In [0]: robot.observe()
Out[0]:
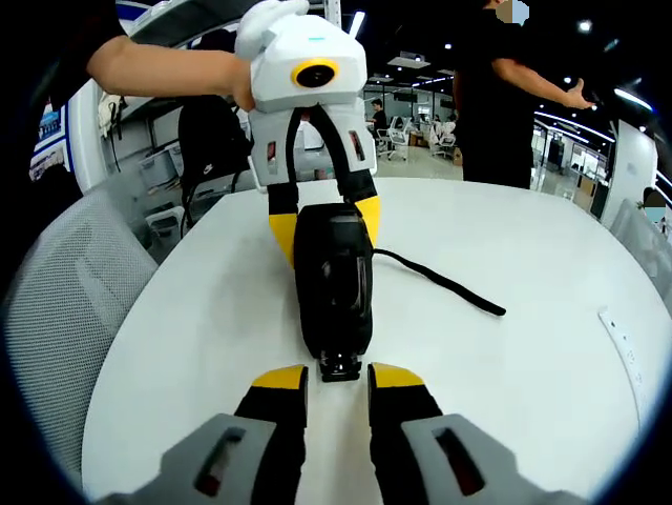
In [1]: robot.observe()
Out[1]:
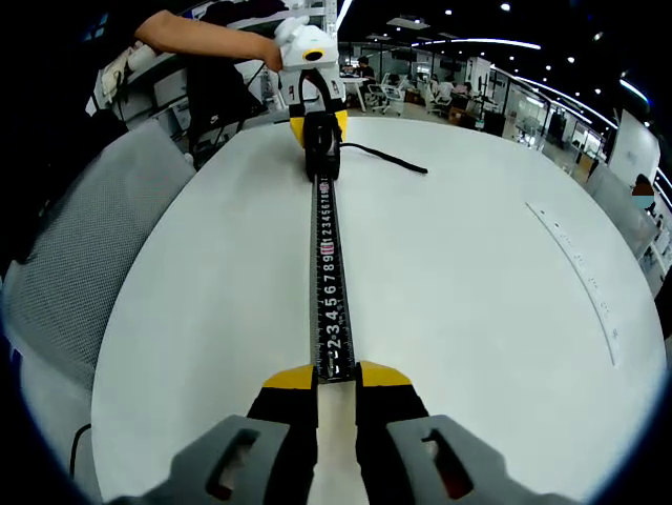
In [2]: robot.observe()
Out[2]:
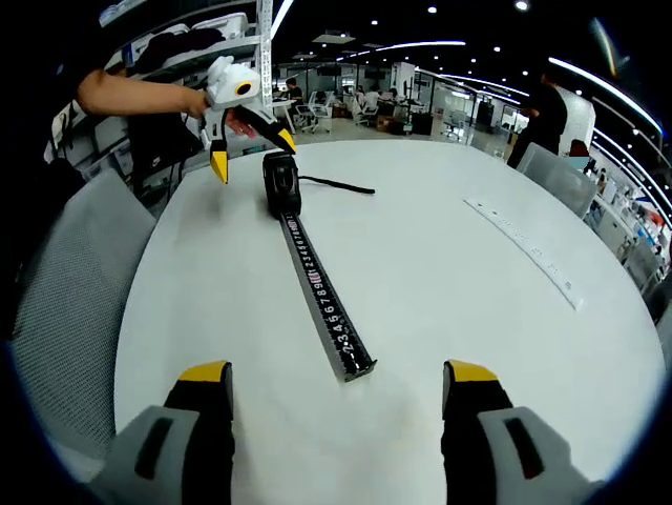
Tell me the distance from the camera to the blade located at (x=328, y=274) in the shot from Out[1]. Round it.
About 6 inches.
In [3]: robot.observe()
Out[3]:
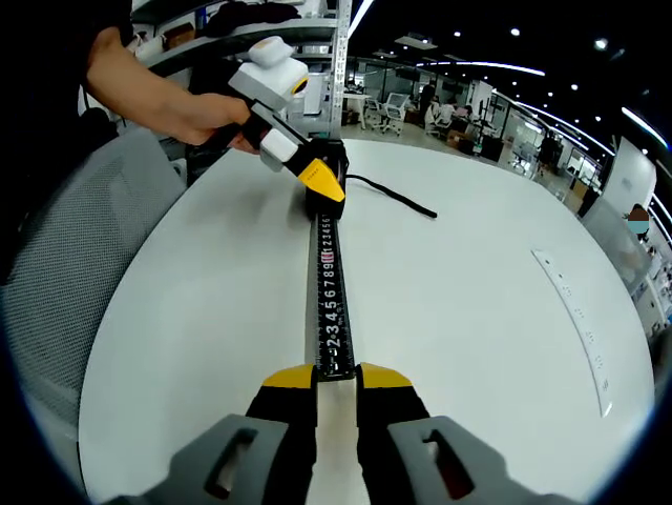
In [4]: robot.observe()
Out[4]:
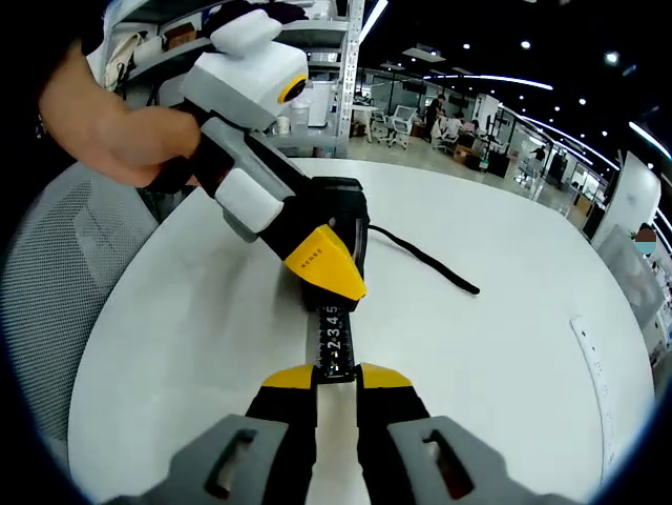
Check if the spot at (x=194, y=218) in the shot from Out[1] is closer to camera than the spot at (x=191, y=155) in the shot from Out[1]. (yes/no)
Yes.
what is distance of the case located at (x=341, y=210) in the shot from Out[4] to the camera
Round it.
About 6 inches.
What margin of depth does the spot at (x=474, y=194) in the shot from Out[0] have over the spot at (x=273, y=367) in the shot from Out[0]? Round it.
About 10 inches.
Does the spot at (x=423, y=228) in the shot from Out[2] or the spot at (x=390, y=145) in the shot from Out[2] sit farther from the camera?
The spot at (x=390, y=145) in the shot from Out[2].
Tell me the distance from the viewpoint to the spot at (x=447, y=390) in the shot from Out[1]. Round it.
About 5 inches.
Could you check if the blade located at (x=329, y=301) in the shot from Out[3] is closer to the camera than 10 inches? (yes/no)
Yes.
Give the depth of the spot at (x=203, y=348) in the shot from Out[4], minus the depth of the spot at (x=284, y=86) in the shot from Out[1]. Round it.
-4 inches.
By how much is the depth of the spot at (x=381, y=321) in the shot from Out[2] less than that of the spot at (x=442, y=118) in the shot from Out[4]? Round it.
142 inches.
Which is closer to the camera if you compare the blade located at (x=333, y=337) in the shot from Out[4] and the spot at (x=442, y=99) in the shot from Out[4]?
The blade located at (x=333, y=337) in the shot from Out[4].
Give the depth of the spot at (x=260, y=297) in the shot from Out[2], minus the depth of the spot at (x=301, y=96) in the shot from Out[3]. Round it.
-26 inches.
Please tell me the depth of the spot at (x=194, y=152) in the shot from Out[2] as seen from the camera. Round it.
About 34 inches.
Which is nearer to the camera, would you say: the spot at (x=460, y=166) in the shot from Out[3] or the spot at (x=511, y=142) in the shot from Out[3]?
The spot at (x=460, y=166) in the shot from Out[3].
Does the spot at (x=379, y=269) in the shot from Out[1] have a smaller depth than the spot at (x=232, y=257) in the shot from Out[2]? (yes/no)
Yes.
